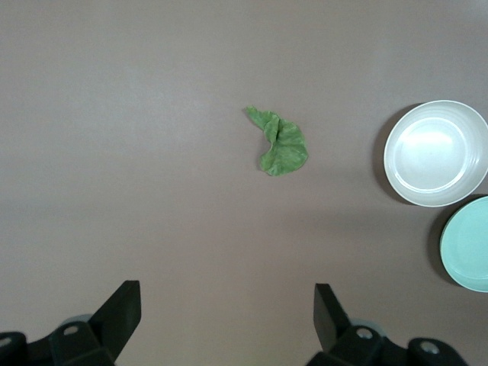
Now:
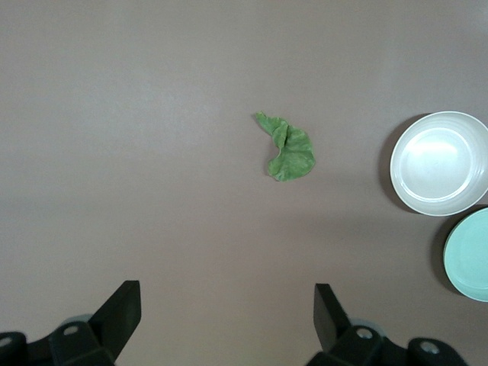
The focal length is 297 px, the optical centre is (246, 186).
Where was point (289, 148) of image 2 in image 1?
[281, 142]
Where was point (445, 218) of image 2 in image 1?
[441, 209]
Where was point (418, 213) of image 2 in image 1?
[413, 204]
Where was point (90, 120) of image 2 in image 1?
[80, 119]
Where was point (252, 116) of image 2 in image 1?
[242, 110]
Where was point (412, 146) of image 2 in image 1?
[406, 136]
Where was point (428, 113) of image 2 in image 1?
[422, 103]
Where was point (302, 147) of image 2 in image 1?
[294, 141]
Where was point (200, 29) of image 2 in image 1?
[188, 23]
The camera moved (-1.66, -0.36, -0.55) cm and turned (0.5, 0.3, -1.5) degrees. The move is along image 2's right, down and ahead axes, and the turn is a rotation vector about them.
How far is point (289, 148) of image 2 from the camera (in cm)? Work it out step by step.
Match in image 1: (281, 142)
Lens distortion: small
Corrected for the turn = (281, 142) rotated by (-0.5, -0.3, 1.5) degrees = (280, 146)
Shift in x = 280 − 289 = -9 px, too small to triangulate
Estimated depth ≈ 57.1 cm
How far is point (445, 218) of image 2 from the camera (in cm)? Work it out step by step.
Match in image 1: (441, 209)
Lens distortion: small
Corrected for the turn = (441, 209) rotated by (-0.5, -0.3, 1.5) degrees = (438, 217)
Shift in x = 438 − 445 = -7 px, too small to triangulate
Estimated depth ≈ 59.0 cm
